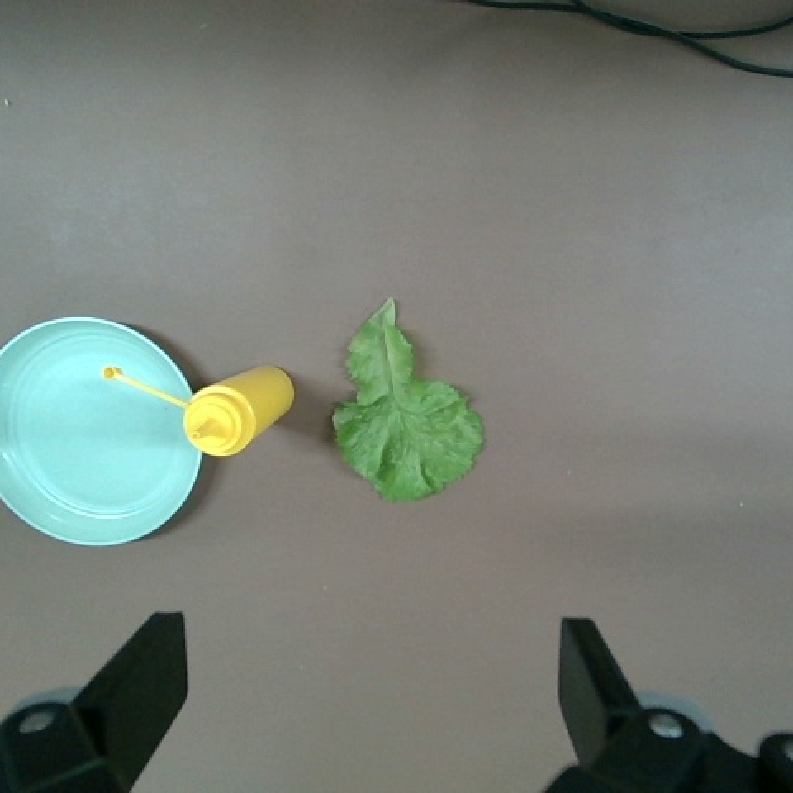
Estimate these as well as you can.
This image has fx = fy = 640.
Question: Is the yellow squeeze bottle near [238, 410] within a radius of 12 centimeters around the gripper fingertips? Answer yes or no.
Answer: No

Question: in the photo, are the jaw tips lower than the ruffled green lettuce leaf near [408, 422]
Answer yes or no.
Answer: Yes.

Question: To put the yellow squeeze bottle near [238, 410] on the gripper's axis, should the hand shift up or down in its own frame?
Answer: Go up.

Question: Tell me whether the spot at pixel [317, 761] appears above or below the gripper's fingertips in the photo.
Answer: The spot at pixel [317, 761] appears below the gripper's fingertips in the photo.

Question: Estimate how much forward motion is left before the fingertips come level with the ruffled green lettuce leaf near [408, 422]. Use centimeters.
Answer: 38.9 centimeters ahead.

